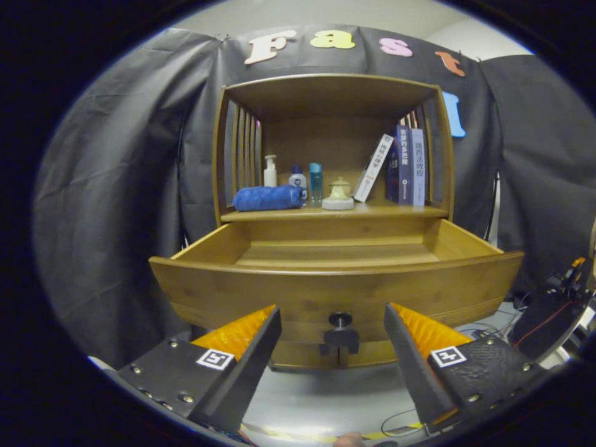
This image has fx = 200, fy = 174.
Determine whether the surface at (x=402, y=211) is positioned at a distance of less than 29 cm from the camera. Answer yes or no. no
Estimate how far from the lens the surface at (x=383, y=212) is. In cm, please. That's 41.0 cm.
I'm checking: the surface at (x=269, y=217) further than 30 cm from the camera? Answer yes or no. yes
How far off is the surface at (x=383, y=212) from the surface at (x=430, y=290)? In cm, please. The distance is about 30.4 cm.
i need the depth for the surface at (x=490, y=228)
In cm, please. I'd estimate 75.6 cm.
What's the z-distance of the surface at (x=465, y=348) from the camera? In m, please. Approximately 0.049 m.
